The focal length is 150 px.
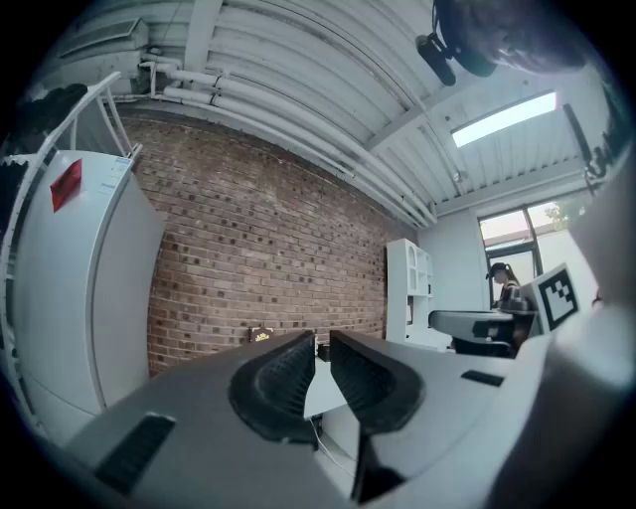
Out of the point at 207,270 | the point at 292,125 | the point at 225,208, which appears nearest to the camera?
the point at 207,270

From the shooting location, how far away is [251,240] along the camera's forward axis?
3.318 feet

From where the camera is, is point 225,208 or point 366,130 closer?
point 225,208

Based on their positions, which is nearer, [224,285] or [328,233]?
[224,285]

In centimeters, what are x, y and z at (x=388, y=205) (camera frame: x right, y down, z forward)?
(104.2, -73.7, 209.5)

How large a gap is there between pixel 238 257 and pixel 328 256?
2.479ft

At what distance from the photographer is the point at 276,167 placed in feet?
4.02

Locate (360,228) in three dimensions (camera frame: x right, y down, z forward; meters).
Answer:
(0.473, -0.297, 1.682)

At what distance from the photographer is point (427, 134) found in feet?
4.02

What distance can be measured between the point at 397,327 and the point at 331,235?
125.0 centimetres

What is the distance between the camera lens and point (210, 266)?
829mm

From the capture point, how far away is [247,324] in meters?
0.89

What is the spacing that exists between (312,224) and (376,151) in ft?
3.60

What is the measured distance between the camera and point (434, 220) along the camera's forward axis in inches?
87.07

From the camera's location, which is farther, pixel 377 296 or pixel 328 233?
pixel 377 296

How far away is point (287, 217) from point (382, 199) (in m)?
1.49

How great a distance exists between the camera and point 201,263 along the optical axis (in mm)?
802

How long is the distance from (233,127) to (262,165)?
52.9cm

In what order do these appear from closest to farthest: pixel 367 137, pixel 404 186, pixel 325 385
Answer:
1. pixel 325 385
2. pixel 367 137
3. pixel 404 186

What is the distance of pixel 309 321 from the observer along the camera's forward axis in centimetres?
113.1

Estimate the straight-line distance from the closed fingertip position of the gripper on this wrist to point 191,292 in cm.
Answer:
102.8

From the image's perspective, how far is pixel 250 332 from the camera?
0.83 m

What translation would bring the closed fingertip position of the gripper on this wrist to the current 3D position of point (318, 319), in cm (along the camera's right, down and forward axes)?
(-1.5, 49.3, 106.8)

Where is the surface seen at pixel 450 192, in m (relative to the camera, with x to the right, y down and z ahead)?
(2.299, -1.079, 2.014)

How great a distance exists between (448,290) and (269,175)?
305.3cm

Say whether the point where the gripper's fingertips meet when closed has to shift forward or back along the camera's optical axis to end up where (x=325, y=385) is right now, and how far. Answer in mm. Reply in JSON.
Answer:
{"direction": "forward", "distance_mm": 517}

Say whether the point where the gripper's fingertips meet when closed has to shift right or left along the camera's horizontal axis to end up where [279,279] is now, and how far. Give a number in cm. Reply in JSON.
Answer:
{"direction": "left", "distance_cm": 30.0}
